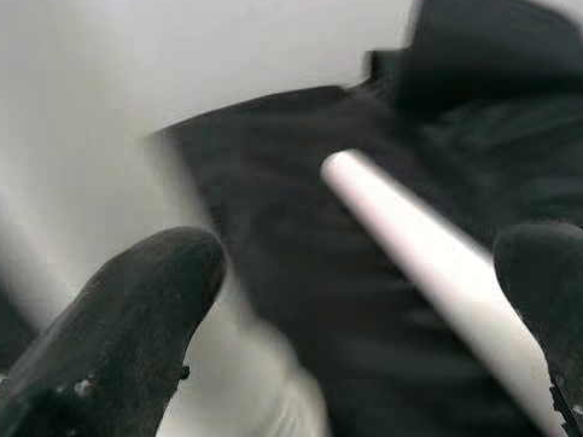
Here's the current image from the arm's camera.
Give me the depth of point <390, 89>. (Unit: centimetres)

Around 39.5 centimetres

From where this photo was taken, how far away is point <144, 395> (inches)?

Around 2.7 inches

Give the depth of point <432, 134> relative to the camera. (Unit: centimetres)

Around 35.4 centimetres

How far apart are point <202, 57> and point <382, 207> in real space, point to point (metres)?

Around 0.278 metres

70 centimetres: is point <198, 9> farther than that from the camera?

No

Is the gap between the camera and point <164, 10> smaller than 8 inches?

No

